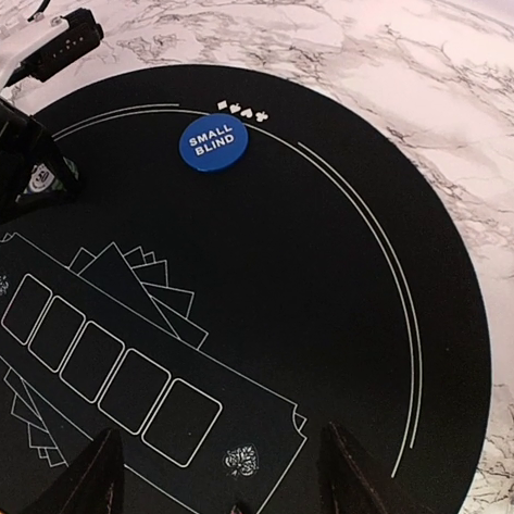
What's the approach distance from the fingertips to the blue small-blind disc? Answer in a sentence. The fingertips would draw level with the blue small-blind disc after a forward move of 20.0 cm.
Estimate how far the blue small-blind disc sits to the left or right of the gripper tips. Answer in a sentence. The lateral offset of the blue small-blind disc from the gripper fingertips is 0.3 cm to the left.
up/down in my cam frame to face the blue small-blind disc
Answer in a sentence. To be aimed dead at the blue small-blind disc, I should move in my camera view up.
